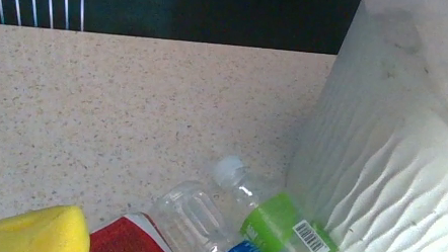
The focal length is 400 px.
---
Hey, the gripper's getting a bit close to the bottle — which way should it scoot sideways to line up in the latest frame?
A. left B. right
B

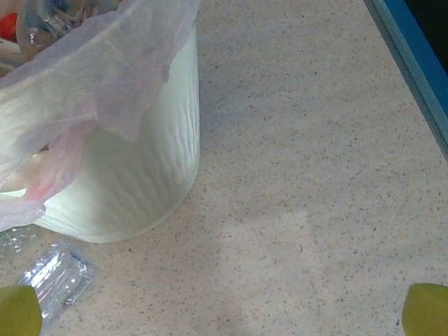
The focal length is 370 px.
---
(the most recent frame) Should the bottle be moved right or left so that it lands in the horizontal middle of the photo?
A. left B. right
B

